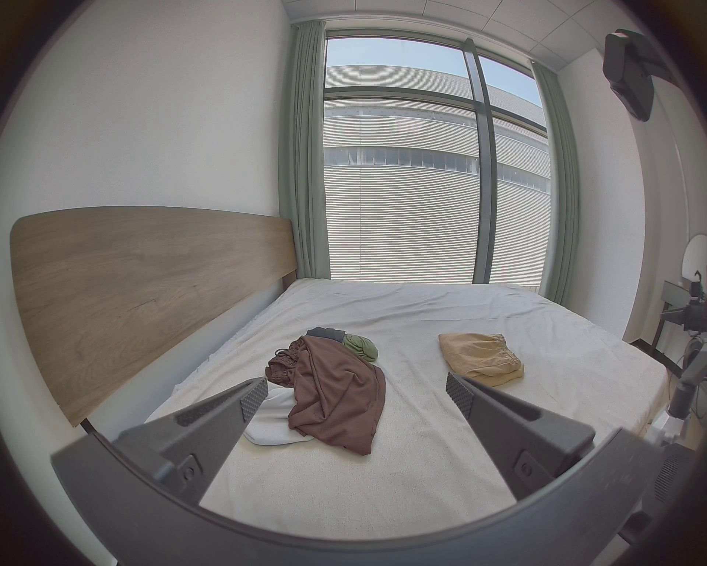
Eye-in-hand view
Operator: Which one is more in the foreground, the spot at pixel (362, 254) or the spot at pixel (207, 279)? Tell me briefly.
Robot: The spot at pixel (207, 279) is the nearer one.
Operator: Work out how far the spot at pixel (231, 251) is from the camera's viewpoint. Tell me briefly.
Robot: 0.705 m from the camera.
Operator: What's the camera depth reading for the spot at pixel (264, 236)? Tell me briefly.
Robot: 0.980 m from the camera.
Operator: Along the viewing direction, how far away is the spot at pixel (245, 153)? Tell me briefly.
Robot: 0.804 m, roughly.
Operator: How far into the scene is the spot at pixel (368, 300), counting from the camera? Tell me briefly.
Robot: The camera is 1.070 m from the spot at pixel (368, 300).
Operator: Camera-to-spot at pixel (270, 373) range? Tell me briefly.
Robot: Roughly 0.465 m from the viewpoint.
